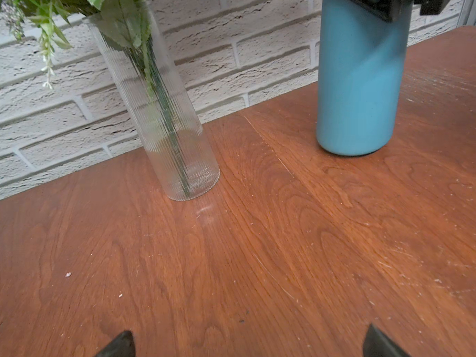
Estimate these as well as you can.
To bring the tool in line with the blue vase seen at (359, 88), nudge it right.
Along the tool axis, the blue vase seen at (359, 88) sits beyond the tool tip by 22.3 cm.
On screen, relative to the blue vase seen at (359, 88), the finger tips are lower.
